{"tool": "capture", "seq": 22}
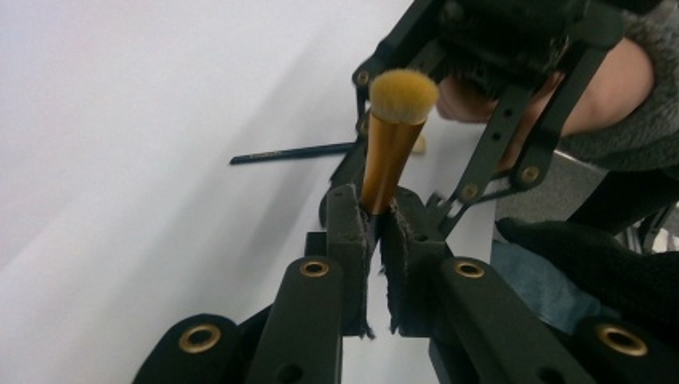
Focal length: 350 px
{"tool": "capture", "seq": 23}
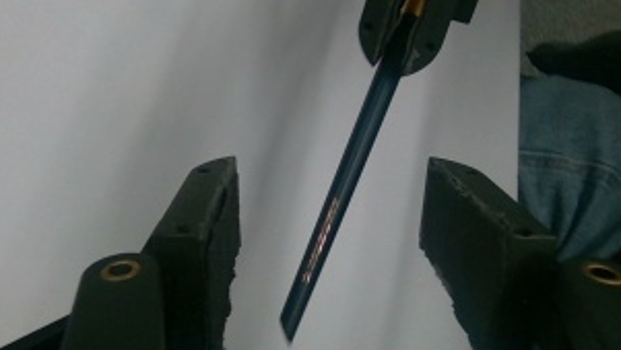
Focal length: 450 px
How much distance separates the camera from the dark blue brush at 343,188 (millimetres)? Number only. 119
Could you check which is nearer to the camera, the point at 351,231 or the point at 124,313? point at 124,313
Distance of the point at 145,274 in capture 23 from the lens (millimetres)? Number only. 67
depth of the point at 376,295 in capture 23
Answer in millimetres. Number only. 210
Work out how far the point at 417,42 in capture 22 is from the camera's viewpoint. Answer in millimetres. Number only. 155
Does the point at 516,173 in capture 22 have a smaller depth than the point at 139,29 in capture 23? Yes.
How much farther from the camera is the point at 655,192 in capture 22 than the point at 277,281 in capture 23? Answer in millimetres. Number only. 175
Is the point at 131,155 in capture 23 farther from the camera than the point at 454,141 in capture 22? No.
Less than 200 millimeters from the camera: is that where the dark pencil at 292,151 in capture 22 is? No.
